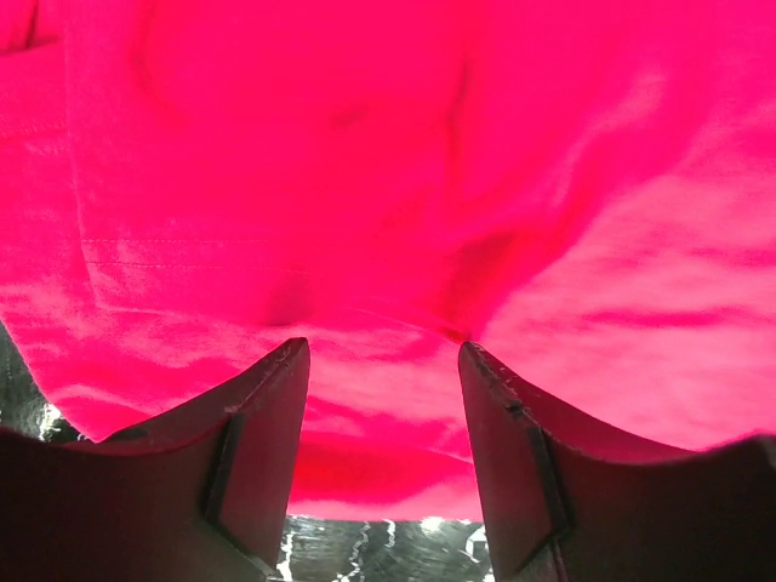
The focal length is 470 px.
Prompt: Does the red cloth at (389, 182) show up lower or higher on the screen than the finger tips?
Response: higher

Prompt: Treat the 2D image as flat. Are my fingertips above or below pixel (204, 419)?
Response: above

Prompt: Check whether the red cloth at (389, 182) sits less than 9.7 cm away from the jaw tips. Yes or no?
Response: yes

